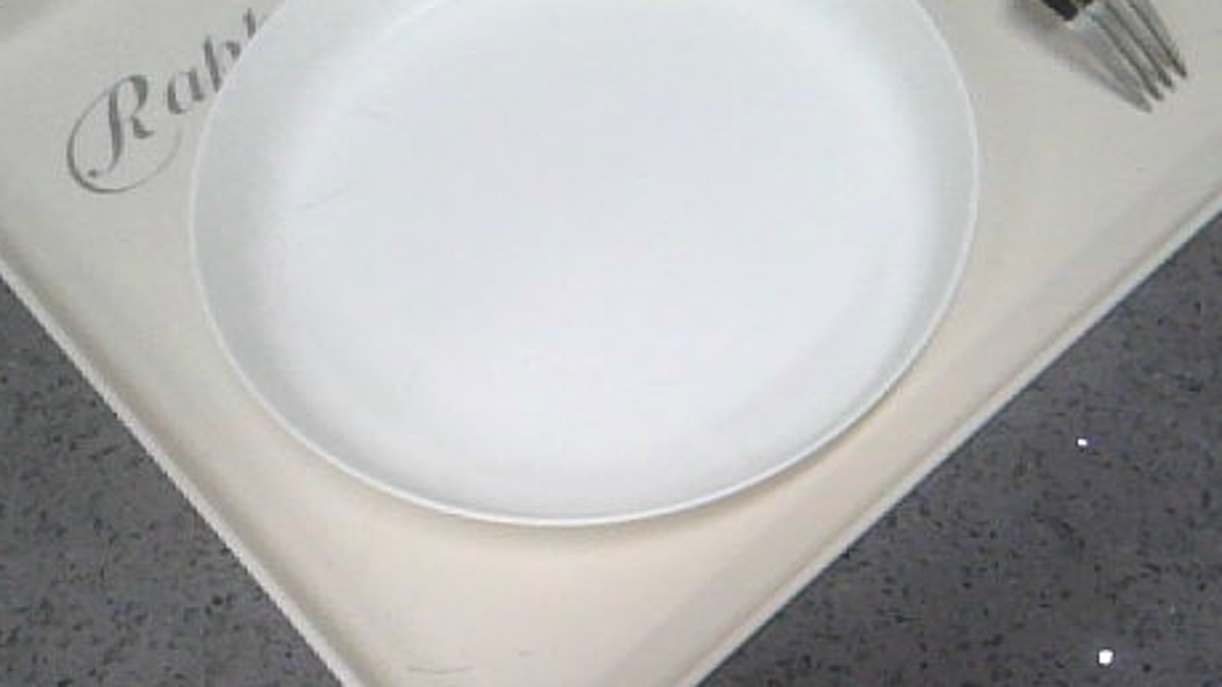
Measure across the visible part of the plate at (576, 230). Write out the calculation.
Physical size ~ 18.1 cm
Edges: (193, 234), (970, 234)
Size in the image = 970 - 193 = 777 px
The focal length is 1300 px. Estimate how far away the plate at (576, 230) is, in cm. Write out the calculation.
Depth = focal length * physical size / size in the image = 1300 * 18.1 / 777 = 30.3 cm
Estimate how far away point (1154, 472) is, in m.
0.294
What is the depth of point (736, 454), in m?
0.293
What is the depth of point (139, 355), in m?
0.315
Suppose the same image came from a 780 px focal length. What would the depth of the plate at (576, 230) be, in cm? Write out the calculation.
Depth = focal length * physical size / size in the image = 780 * 18.1 / 777 = 18.2 cm
